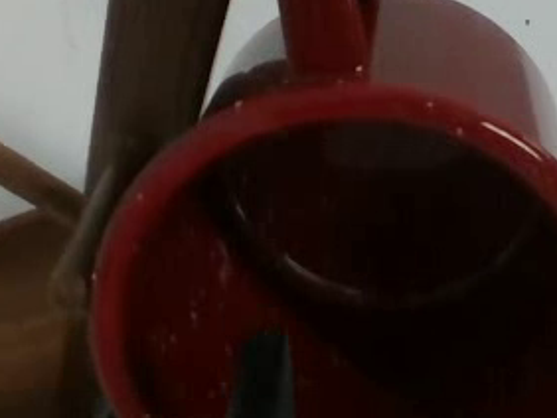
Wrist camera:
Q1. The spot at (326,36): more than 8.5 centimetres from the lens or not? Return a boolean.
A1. true

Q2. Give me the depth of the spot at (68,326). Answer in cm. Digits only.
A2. 41.3

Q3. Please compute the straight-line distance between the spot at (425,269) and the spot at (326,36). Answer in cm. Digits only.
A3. 9.2

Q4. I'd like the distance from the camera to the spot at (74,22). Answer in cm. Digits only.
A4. 52.5

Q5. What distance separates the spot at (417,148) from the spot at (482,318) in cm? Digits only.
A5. 4.3

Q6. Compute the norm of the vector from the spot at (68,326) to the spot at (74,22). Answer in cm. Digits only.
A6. 16.6

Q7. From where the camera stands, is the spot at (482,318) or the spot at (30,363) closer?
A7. spot at (482,318)

